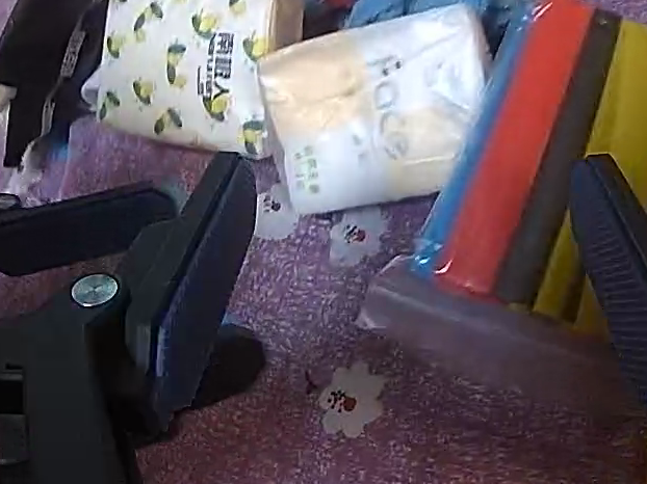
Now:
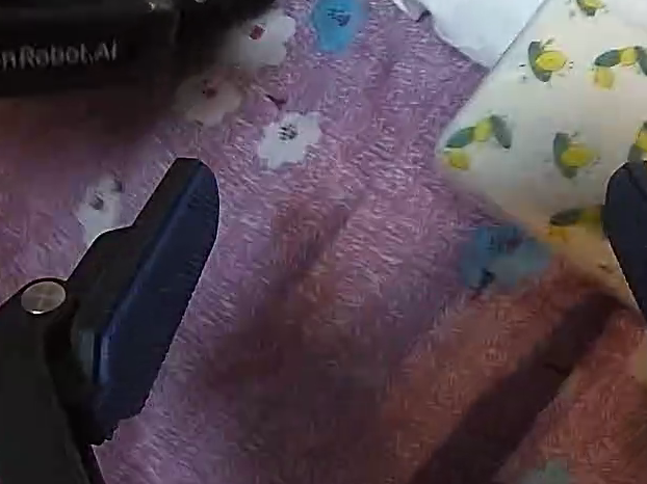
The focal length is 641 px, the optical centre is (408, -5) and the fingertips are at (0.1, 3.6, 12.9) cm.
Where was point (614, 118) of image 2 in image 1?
[152, 56]
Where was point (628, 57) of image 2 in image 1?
[149, 14]
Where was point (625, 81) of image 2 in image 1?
[151, 30]
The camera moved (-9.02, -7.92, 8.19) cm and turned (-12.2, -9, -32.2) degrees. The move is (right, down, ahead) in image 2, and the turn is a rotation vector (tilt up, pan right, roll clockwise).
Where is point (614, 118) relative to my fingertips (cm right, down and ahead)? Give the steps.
Same point in image 1: (152, 56)
Lens distortion: too large to triangulate
Depth by eye ≈ 12.9 cm
Right of the camera ≈ 4.4 cm
Down from the camera ≈ 2.6 cm
Offset = (right, down, depth) - fingertips = (4.4, 2.6, 12.9) - (0.1, 3.6, 12.9) = (4.3, -1.0, 0.0) cm
Would closing now pinch that exact spot? maybe
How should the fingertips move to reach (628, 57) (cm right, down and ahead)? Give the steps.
Same point in image 1: (149, 14)
Lens distortion: too large to triangulate
Depth by eye ≈ 13.2 cm
Right of the camera ≈ 4.8 cm
Down from the camera ≈ 1.3 cm
Offset = (right, down, depth) - fingertips = (4.8, 1.3, 13.2) - (0.1, 3.6, 12.9) = (4.7, -2.3, 0.3) cm
Would closing now pinch that exact spot? no
